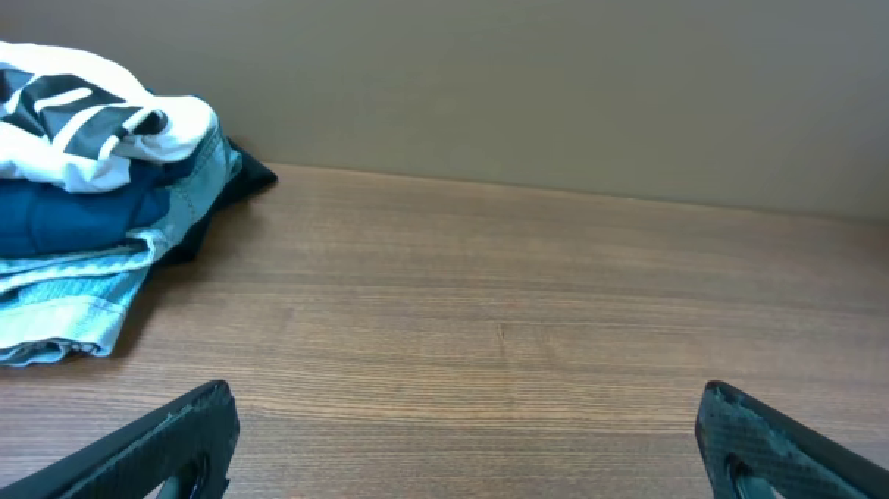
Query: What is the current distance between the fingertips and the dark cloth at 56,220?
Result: My estimate: 0.350 m.
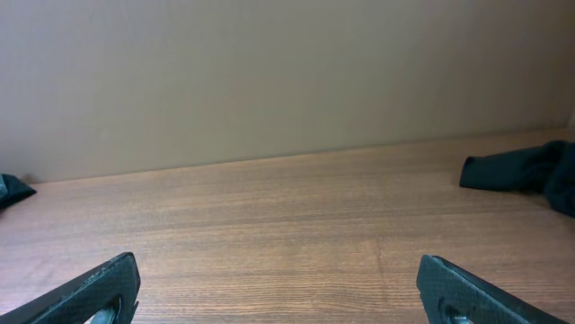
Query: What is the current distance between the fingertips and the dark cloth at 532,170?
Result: My estimate: 0.448 m.
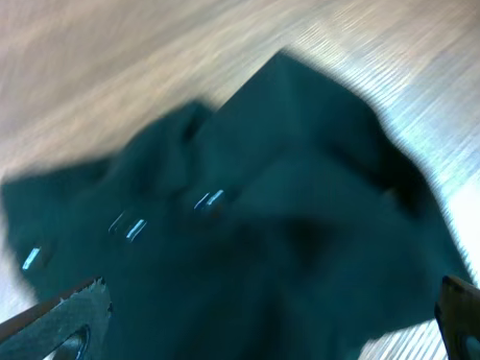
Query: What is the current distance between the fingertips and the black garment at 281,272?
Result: My estimate: 0.132 m.
